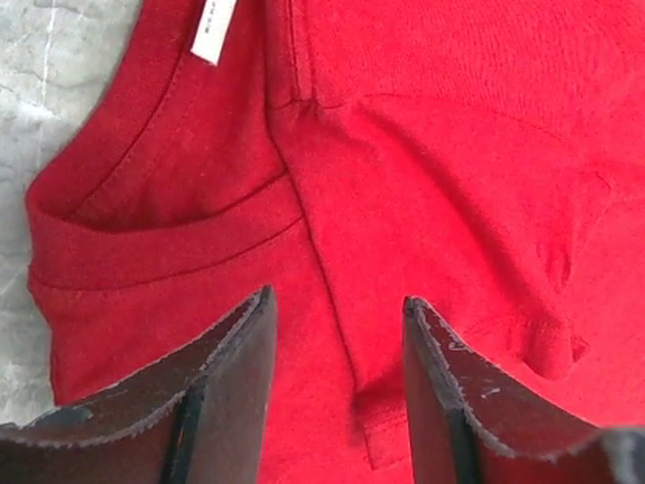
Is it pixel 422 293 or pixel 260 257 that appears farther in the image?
pixel 422 293

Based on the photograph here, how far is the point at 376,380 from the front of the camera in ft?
0.937

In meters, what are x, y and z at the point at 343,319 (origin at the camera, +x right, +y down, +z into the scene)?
(0.009, 0.033, 0.263)

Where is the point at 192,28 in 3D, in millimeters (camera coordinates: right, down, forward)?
(-39, -65, 188)

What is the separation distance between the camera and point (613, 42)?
301 mm

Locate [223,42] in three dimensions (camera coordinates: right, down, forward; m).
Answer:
(-0.031, -0.063, 0.194)

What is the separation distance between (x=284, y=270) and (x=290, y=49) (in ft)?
0.275

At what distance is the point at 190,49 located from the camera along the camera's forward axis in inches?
7.43

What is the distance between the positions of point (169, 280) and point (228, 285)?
0.079 ft

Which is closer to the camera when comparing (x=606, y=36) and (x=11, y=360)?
(x=11, y=360)

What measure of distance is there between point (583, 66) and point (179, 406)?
0.281 metres

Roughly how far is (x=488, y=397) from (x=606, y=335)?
14.47 inches

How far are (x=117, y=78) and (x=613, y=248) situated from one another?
31.3 centimetres

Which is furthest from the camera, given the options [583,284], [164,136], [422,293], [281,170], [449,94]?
[583,284]

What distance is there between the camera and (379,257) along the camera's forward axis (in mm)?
262

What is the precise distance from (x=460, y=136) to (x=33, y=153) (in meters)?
0.162

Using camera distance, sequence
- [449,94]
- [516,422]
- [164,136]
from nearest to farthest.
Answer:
[516,422] < [164,136] < [449,94]

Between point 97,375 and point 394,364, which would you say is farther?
point 394,364

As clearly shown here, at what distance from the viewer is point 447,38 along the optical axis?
0.238m

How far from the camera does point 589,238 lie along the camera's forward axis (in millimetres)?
352

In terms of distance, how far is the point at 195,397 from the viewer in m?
0.085

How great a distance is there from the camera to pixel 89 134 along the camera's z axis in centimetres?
18.4

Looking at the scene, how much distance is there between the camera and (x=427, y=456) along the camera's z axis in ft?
0.300
